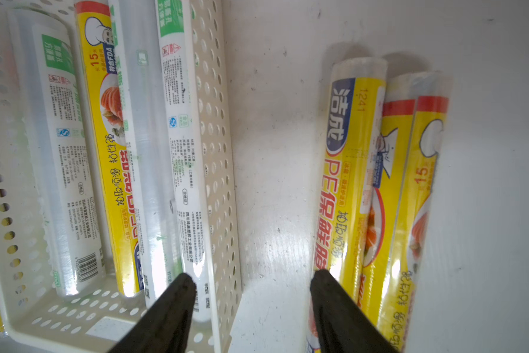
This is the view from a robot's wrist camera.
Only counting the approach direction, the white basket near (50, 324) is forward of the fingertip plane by 0.064 metres.
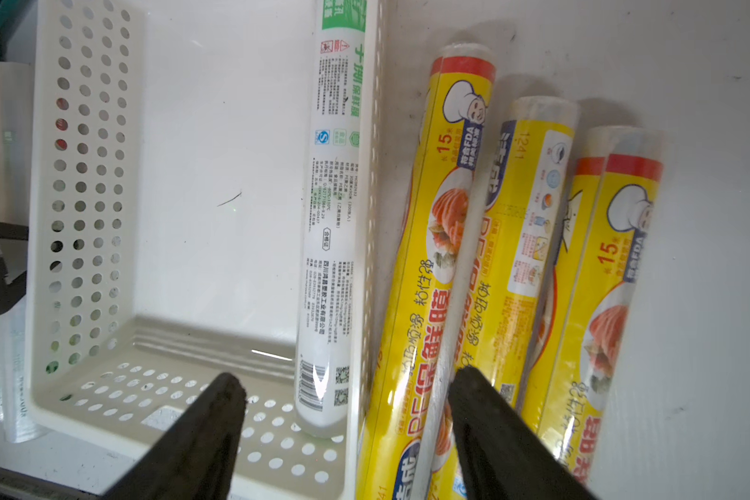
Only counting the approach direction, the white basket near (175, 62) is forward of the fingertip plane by 0.258 metres.
